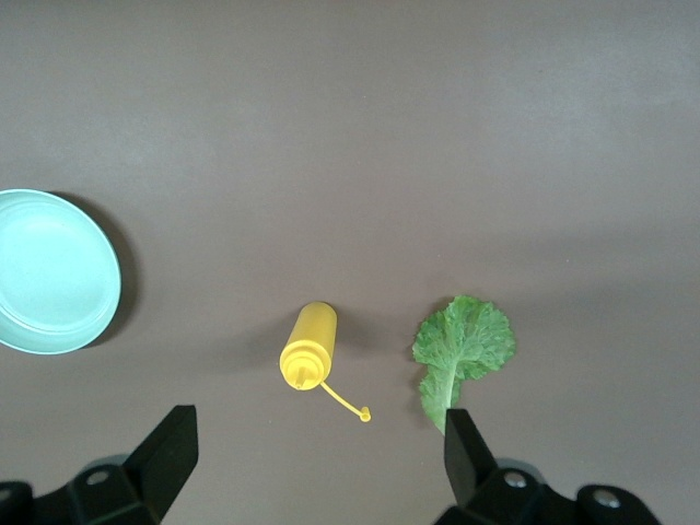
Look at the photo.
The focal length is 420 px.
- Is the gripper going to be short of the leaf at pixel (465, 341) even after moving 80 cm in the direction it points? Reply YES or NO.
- NO
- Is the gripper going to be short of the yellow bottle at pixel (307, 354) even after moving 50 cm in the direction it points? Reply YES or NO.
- NO
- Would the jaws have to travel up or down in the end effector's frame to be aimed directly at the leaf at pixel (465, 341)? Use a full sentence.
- In the gripper's frame, the vertical direction toward the leaf at pixel (465, 341) is down.
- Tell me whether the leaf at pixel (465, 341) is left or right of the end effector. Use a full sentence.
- From the hand's current position, the leaf at pixel (465, 341) is to the right.
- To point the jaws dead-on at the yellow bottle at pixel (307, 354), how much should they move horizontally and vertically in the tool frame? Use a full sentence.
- In the gripper's frame, pointing the fingers straight at the yellow bottle at pixel (307, 354) calls for a shift of 1.1 in to the left and 1.8 in down.
